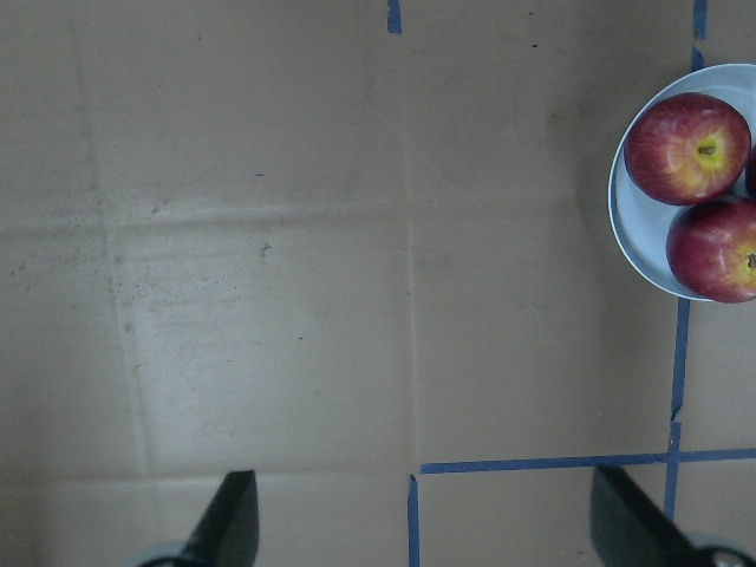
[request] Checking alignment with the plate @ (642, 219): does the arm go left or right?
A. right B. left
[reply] A
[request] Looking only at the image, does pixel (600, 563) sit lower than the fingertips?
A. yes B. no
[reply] A
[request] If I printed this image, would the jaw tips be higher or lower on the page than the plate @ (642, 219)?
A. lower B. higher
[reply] A
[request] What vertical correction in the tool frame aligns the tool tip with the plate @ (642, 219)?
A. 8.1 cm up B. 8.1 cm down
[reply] A
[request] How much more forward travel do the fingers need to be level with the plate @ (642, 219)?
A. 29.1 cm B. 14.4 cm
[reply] A
